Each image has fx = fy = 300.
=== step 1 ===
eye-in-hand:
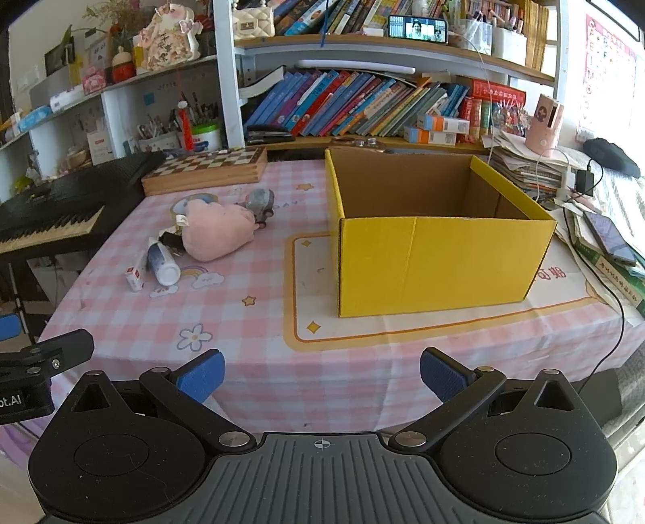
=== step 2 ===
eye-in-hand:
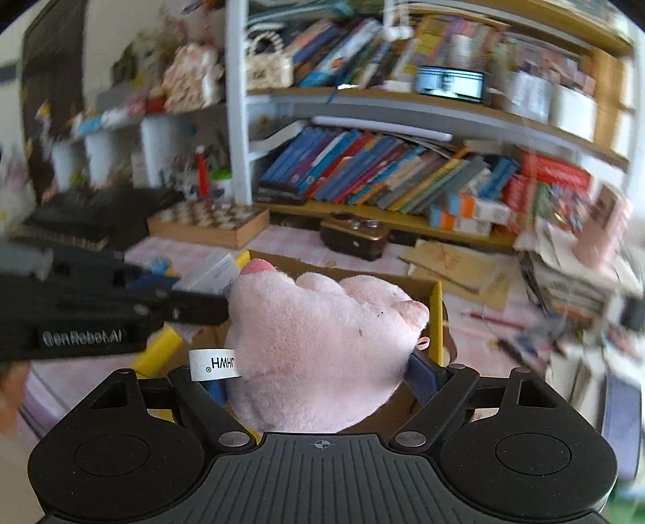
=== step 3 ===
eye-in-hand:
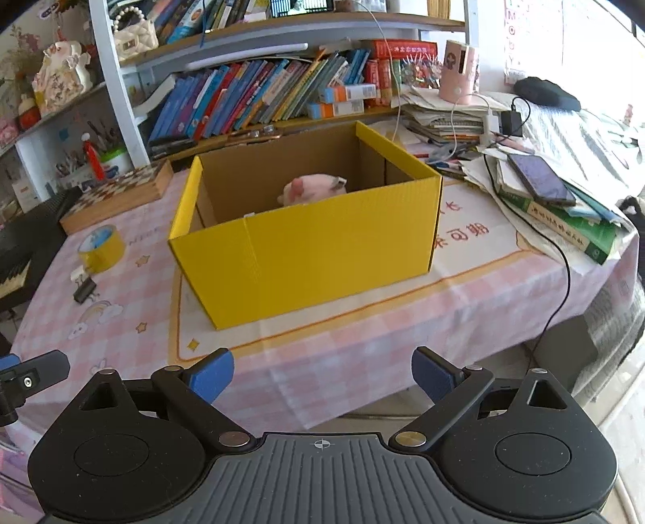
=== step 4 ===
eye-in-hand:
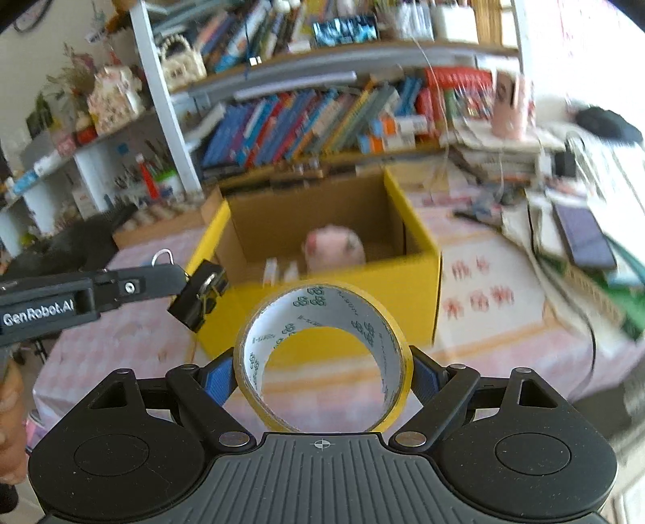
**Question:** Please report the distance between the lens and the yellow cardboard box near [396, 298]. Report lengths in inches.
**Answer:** 10.0

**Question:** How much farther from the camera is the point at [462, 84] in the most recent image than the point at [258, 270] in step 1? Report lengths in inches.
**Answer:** 10.4

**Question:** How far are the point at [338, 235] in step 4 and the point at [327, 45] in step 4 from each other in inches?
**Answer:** 21.1

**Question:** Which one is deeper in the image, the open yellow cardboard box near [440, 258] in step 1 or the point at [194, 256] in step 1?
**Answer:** point at [194, 256] in step 1

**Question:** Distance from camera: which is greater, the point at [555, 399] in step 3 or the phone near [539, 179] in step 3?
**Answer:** phone near [539, 179] in step 3

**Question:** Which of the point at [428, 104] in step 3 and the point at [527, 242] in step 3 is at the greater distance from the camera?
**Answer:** point at [428, 104] in step 3

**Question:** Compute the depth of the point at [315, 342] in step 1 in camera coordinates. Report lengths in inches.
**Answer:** 11.5

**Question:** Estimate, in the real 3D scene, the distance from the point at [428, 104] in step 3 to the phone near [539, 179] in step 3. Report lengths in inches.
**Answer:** 13.9

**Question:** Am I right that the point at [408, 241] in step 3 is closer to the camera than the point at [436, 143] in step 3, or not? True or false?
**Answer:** true

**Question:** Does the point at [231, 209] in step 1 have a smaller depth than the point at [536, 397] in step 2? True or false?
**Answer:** false

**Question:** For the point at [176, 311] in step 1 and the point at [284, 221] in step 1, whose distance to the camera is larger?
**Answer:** point at [284, 221] in step 1

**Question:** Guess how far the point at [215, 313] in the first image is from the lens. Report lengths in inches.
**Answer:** 12.7

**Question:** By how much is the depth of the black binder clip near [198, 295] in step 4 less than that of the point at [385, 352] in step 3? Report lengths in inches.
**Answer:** 4.8

